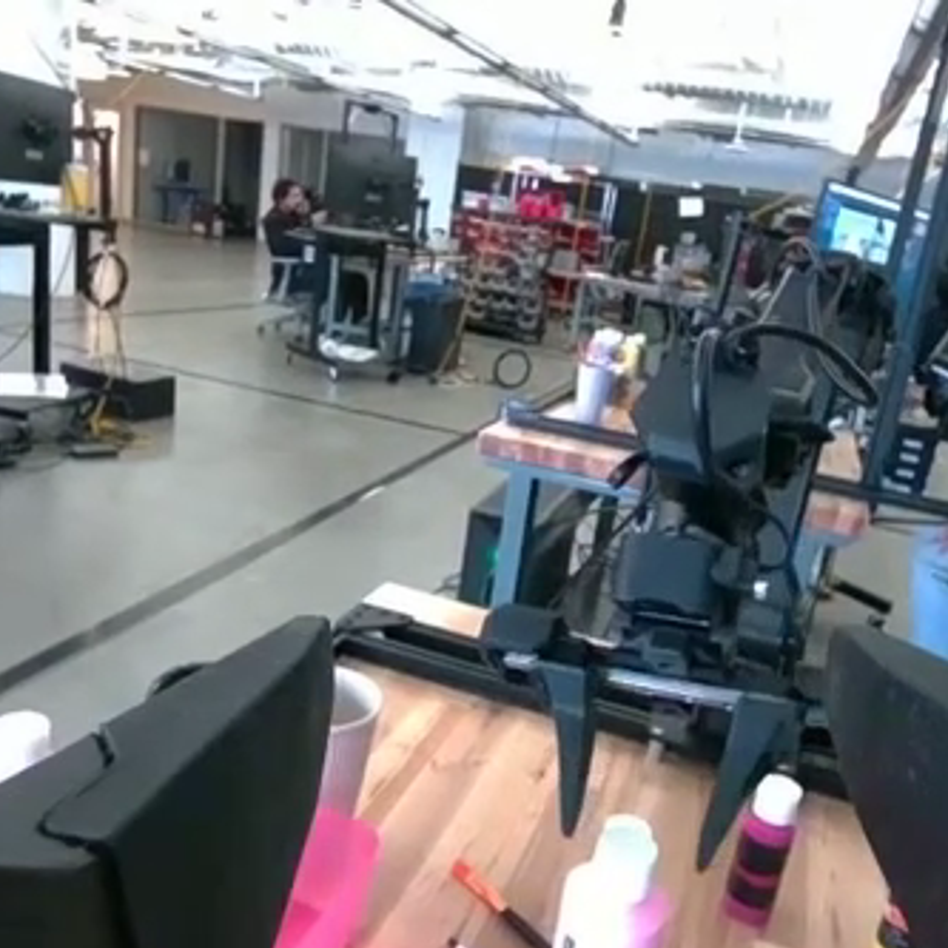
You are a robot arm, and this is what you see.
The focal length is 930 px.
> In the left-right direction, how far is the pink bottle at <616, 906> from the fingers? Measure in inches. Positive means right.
1.6
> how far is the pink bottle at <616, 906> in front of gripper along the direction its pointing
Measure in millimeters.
237
